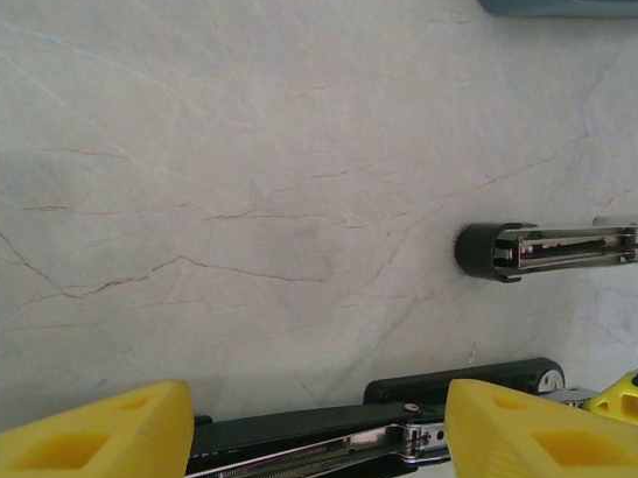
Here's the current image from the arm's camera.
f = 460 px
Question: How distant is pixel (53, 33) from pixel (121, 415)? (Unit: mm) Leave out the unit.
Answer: 112

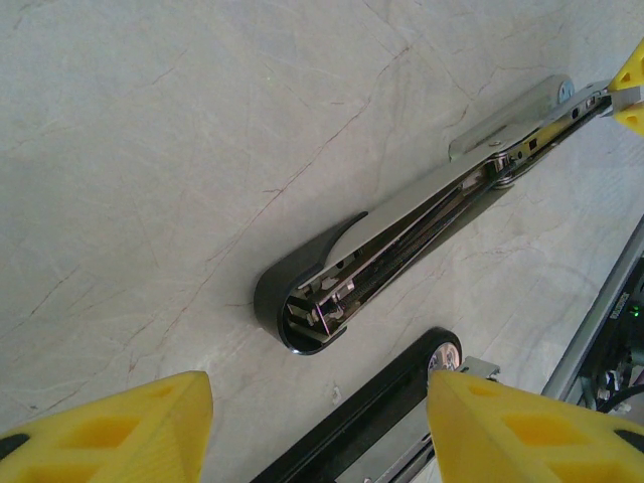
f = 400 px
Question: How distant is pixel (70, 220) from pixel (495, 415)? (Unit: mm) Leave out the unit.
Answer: 111

